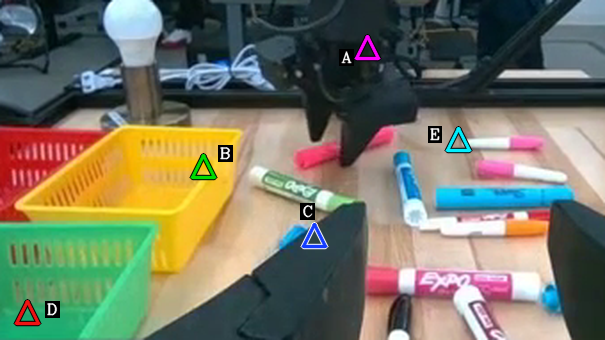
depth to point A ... 0.486 m
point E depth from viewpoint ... 0.633 m
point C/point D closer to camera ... point C
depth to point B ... 0.545 m
